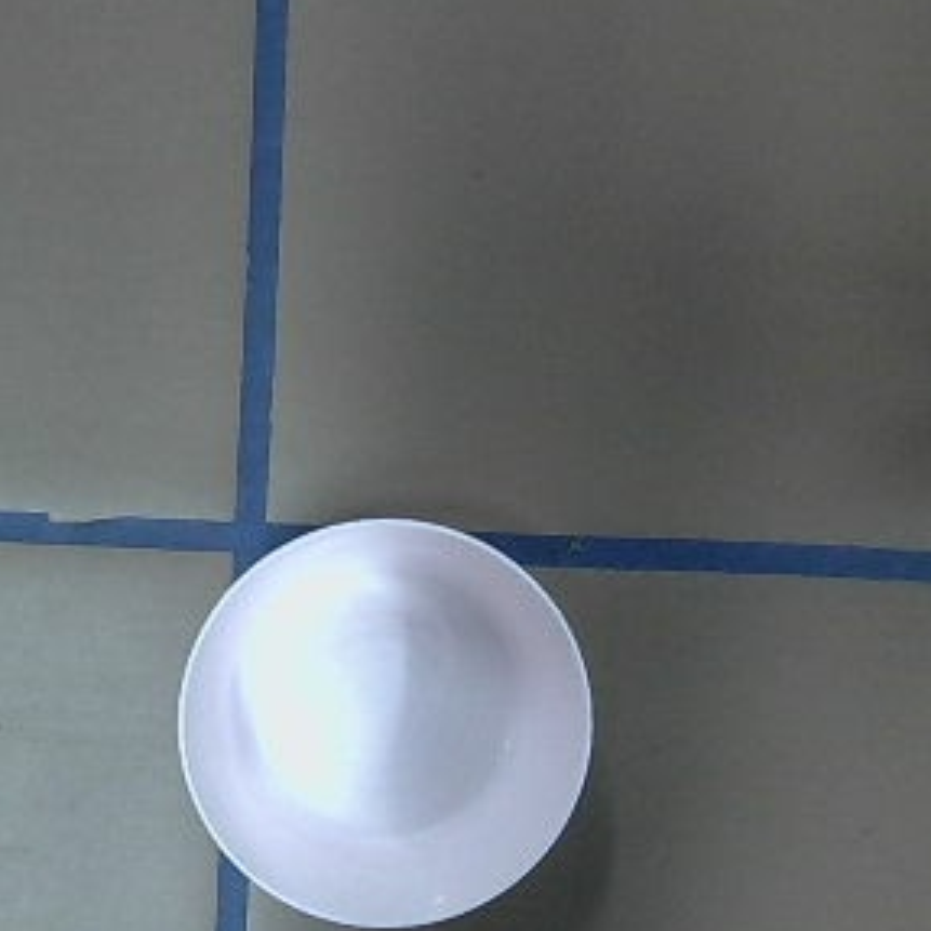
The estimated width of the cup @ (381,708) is 12.0 cm.
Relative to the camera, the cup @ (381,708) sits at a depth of 47.0 cm.
